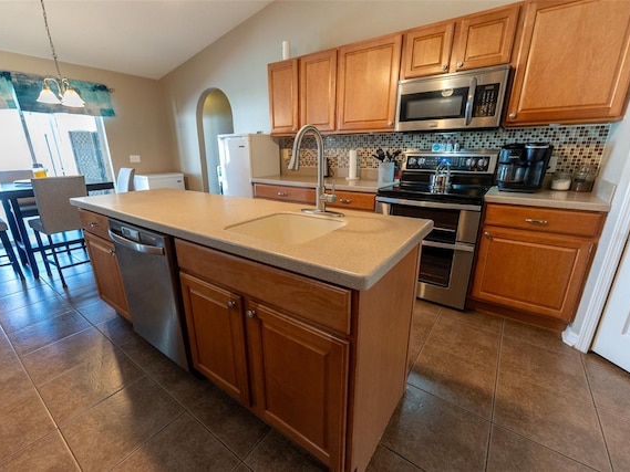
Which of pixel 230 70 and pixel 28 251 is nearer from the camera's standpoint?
pixel 28 251

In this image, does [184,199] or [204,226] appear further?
[184,199]

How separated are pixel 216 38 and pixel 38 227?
315cm

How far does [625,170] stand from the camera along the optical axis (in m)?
1.56

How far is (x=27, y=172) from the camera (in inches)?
129

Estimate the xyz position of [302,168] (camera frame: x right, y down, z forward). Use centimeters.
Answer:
(-16, -85, 347)

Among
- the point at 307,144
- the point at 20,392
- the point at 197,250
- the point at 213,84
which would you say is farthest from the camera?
the point at 213,84

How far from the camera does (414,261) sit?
1130mm

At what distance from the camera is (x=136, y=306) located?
1.57m

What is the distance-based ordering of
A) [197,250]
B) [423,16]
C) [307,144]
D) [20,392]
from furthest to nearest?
1. [307,144]
2. [423,16]
3. [20,392]
4. [197,250]

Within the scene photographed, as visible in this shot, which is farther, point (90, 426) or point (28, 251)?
point (28, 251)

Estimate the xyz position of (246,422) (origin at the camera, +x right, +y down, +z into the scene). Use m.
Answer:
(-0.32, 0.86, 1.26)

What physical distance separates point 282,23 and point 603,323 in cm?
383

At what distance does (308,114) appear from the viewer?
2.86 meters

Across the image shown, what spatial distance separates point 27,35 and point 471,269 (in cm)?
508

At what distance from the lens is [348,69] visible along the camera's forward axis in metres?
2.52

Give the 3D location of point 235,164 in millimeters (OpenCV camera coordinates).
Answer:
(-948, -847, 3221)

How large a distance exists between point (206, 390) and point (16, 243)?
2911mm

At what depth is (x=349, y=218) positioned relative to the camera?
1253 millimetres

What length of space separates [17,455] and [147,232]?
3.42 ft

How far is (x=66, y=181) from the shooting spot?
2.40 m

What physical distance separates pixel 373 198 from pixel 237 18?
115 inches

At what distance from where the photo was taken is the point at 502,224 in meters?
1.89
